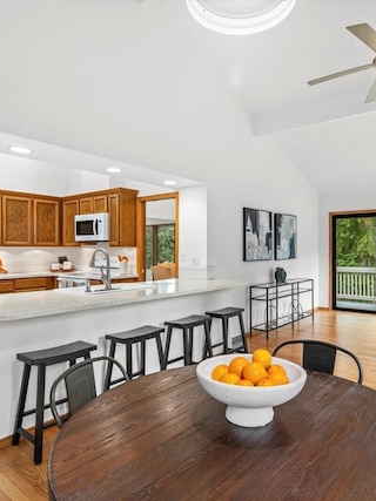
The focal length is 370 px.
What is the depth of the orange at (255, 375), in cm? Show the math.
Opposite edges: (241, 379), (260, 363)
Actual size ≈ 8.3 cm
Size in the image = sqrt((260 - 241)^2 + (379 - 363)^2) = 25 px
Depth = focal length * actual size / size in the image = 370 * 8.3 / 25 = 122.8 cm
